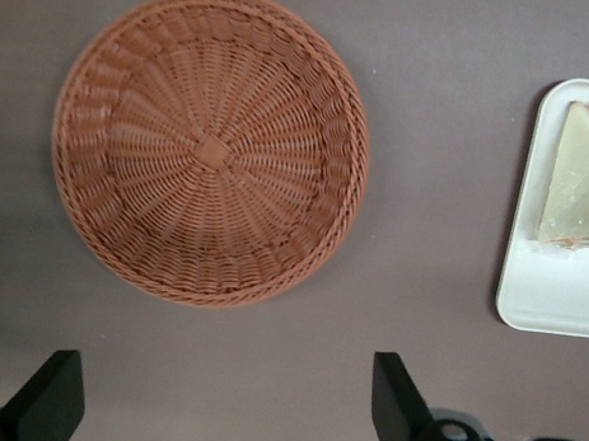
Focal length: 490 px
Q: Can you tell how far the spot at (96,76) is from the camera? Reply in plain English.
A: I'd say 443mm.
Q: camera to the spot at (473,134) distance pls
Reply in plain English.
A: It's roughly 509mm from the lens.
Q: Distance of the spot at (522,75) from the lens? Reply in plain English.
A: Estimated at 496mm.
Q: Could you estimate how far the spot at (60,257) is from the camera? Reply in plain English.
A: The spot at (60,257) sits about 528mm away.
